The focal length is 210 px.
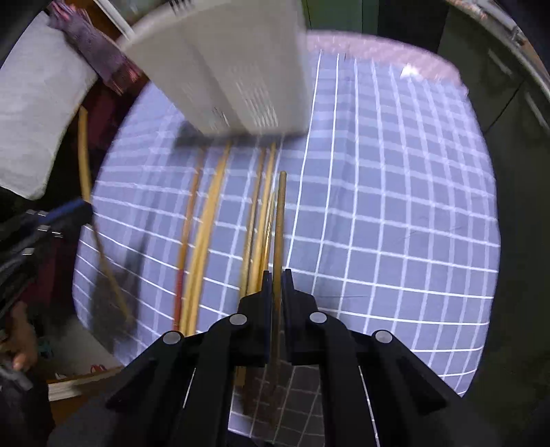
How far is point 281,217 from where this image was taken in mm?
185

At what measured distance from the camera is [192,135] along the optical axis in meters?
0.237

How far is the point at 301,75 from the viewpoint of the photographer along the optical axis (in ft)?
0.419

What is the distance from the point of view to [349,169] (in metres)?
0.182

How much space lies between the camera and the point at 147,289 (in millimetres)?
202

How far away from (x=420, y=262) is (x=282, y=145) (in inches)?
6.76

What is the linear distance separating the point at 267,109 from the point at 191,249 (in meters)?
0.154

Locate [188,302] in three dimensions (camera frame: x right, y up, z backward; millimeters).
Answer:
(-82, -73, -186)

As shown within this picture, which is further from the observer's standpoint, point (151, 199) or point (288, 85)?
point (151, 199)

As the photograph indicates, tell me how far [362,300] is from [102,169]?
1.438 feet

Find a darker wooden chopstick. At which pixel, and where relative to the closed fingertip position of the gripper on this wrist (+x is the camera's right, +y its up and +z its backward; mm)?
(279, 224), offset (4, 39, -54)

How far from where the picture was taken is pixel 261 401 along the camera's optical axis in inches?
5.89

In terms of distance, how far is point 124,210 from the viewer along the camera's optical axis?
0.239 m

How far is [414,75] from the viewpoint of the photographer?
0.191 m

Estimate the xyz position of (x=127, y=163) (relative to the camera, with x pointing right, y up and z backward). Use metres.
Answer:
(-0.228, 0.099, -0.263)

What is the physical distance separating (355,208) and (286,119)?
0.347ft

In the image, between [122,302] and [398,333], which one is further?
[122,302]

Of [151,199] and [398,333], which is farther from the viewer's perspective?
[151,199]
